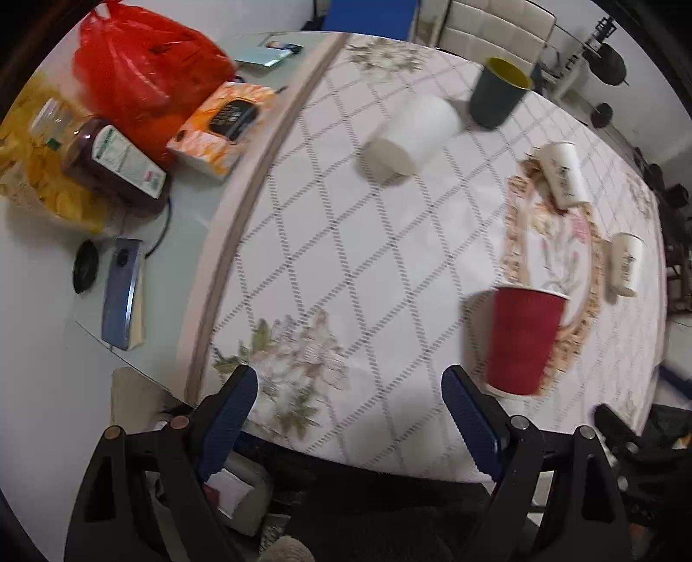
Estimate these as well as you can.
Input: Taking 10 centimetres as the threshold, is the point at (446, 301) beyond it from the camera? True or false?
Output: True
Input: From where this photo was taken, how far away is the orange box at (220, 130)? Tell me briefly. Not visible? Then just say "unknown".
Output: About 25.6 centimetres.
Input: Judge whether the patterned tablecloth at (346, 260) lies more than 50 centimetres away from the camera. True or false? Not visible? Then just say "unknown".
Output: False
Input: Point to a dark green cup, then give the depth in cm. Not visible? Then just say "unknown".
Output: (498, 93), 23.6 centimetres
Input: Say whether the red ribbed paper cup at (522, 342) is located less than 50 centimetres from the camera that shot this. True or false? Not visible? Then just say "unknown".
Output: True
